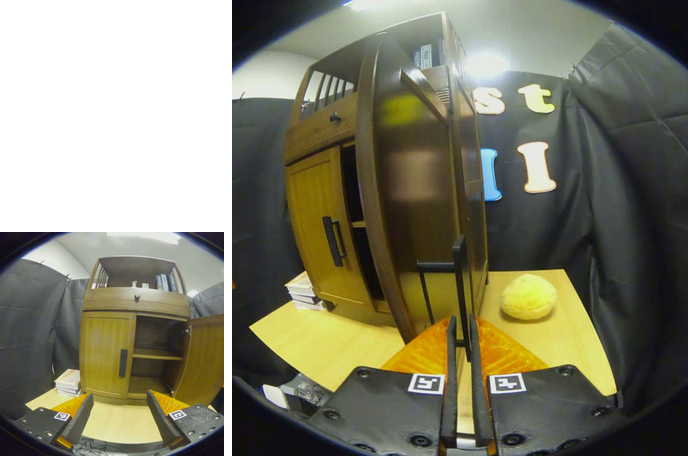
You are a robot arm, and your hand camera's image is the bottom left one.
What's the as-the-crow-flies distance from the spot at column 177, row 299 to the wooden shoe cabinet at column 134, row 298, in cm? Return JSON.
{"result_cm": 23.2}
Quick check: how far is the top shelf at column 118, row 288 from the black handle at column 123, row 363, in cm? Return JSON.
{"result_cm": 45.2}
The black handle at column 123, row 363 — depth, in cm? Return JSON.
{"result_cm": 46.4}
